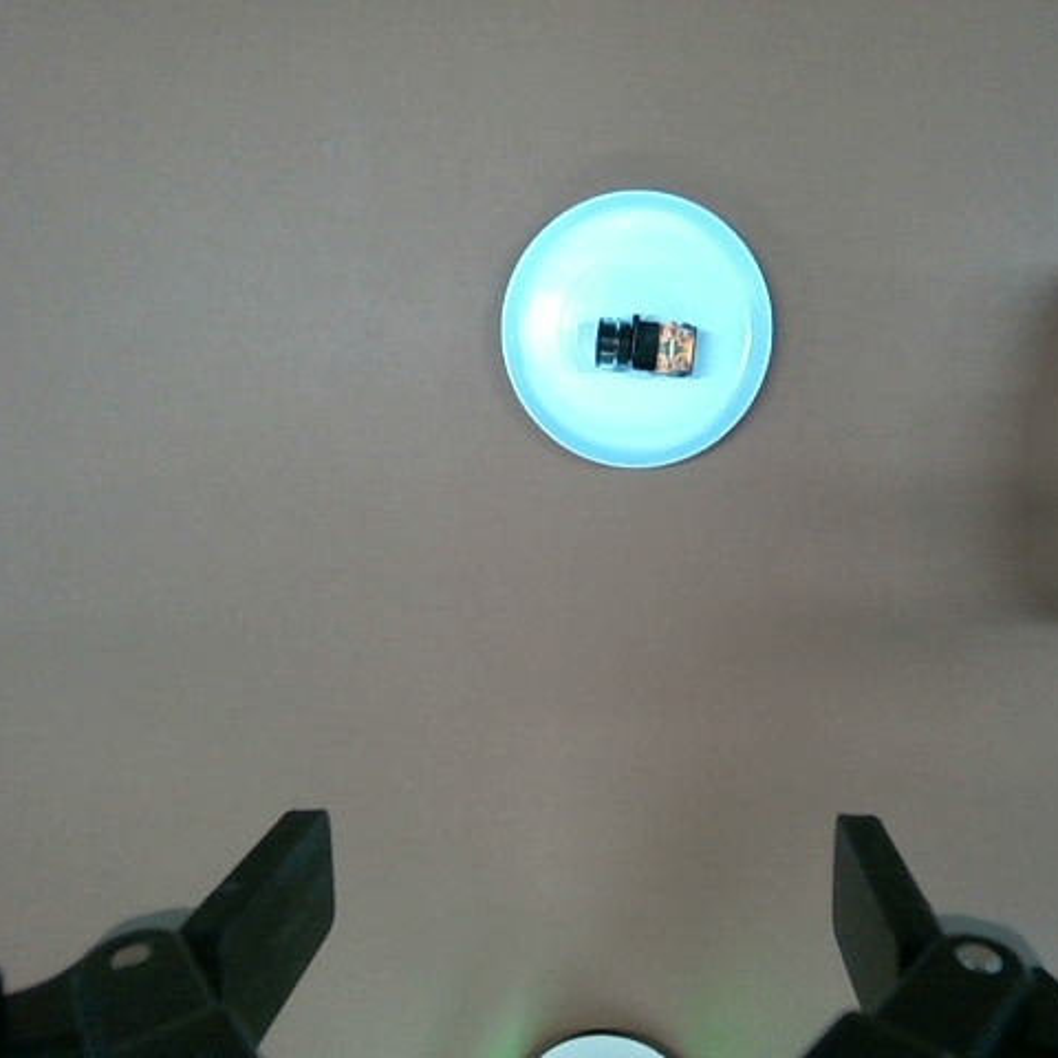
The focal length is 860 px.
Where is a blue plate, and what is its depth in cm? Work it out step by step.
Position in the image: (627, 254)
Endpoints: (637, 192), (637, 466)
Size in pixels = 466 - 192 = 274 px
True size ≈ 18.4 cm
Distance from the camera = focal length × true size / size in pixels = 860 × 18.4 / 274 = 57.8 cm
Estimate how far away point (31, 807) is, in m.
0.682
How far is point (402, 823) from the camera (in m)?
0.674
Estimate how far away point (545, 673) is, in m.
0.648
